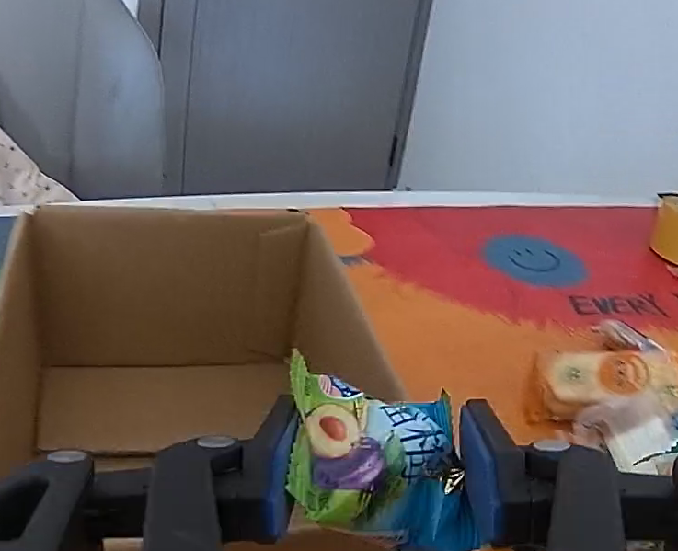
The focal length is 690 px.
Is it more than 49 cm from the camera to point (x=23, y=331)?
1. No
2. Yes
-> 1
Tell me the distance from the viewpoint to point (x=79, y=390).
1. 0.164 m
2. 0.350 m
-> 2
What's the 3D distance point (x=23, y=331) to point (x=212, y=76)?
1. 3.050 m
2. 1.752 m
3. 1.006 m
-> 2
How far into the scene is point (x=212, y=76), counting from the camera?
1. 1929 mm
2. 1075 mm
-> 1
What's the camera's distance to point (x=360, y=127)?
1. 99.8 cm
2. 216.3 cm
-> 2
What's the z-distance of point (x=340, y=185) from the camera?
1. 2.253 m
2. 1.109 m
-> 1
